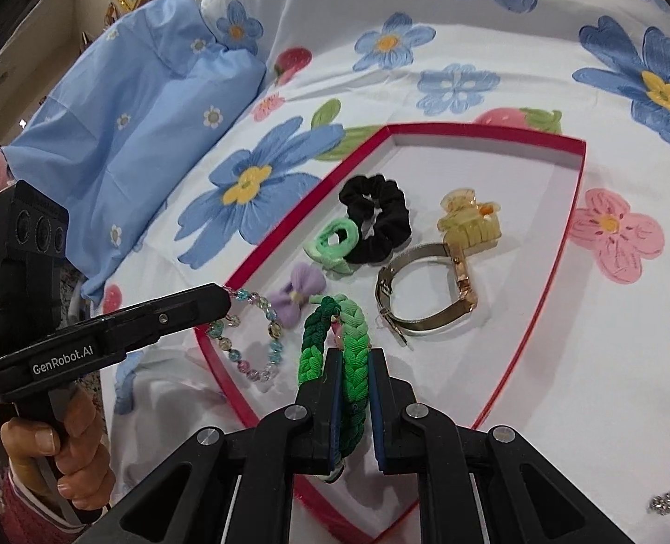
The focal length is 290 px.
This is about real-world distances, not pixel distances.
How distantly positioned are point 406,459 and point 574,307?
12.6 centimetres

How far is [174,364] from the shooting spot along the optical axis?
19.8cm

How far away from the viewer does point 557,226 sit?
146 mm

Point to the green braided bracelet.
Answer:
(345,335)

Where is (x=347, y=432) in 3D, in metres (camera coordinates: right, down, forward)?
(0.005, 0.066, 0.105)

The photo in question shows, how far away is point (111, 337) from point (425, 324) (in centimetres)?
15.6

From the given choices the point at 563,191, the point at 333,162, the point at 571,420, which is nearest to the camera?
the point at 571,420

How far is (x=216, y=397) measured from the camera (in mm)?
179

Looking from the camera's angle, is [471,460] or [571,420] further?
[571,420]

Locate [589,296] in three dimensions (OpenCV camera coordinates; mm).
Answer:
(142, 12, 112)

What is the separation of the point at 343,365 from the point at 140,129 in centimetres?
71.9

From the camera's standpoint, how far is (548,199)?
160mm

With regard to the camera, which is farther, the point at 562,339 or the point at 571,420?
the point at 562,339

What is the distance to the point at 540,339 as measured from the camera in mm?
117

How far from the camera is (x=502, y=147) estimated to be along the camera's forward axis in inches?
8.03

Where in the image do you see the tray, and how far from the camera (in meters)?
(516,219), 0.166 meters

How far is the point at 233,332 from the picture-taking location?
22.8 cm

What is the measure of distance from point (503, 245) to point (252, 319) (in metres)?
0.196

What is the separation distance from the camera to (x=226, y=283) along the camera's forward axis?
0.237 m
